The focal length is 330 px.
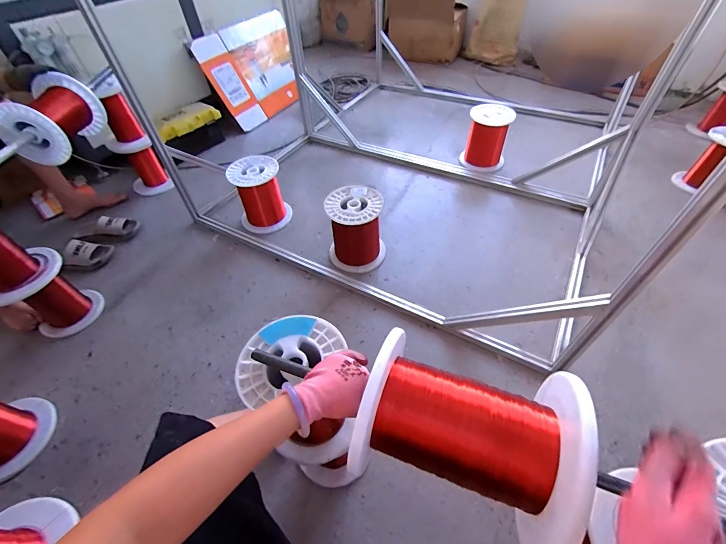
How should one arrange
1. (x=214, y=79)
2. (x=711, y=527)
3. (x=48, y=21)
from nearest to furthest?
(x=711, y=527), (x=48, y=21), (x=214, y=79)

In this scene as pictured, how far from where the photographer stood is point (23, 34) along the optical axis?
1211mm

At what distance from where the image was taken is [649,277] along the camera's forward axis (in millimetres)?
609

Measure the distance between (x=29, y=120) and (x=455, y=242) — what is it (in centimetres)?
138.0

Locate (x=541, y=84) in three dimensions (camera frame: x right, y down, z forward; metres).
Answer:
(1.176, -1.241, 2.208)

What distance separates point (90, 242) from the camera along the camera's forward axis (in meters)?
1.259

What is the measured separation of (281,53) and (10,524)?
7.858 ft

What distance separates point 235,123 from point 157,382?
142.2 cm

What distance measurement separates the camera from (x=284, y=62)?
208.7 cm

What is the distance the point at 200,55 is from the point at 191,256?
1214mm

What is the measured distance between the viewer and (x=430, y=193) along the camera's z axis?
148.4 centimetres

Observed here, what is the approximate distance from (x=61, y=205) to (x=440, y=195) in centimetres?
168.0

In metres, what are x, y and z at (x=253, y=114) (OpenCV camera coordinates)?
(-0.624, -0.899, 1.906)

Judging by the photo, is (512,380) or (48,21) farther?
(48,21)

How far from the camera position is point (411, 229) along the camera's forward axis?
1342mm

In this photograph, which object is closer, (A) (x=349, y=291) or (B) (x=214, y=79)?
(A) (x=349, y=291)

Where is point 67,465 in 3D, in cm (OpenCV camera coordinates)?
(-73.5, 48.3, 83.2)

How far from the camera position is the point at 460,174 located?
1581 millimetres

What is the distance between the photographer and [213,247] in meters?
1.299

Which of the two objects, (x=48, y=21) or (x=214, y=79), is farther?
(x=214, y=79)

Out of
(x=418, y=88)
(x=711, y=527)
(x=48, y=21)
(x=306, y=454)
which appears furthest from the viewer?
(x=418, y=88)

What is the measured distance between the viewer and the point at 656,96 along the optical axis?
3.371 feet

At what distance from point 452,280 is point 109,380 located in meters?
1.112
